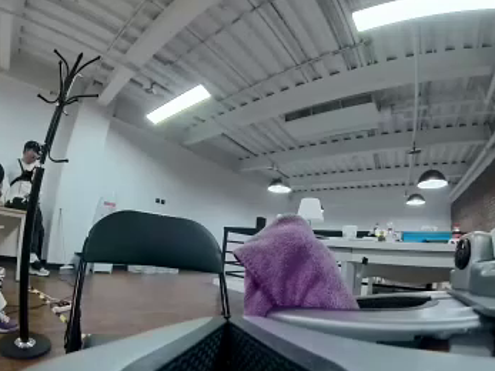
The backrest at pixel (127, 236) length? approximately 40.9 cm
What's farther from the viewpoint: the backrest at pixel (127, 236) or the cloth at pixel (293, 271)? the backrest
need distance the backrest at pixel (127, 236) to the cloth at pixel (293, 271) approximately 60.3 cm
